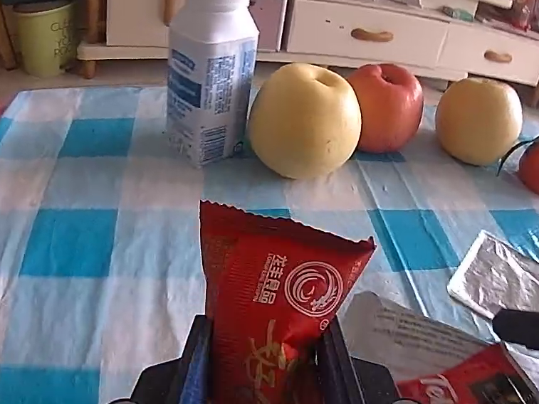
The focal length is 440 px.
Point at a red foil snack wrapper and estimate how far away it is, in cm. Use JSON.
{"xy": [278, 279], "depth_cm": 11.3}
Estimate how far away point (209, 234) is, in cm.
12.6
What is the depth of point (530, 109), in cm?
161.9
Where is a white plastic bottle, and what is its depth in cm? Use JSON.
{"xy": [215, 28], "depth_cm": 24.5}
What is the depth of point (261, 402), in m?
0.105
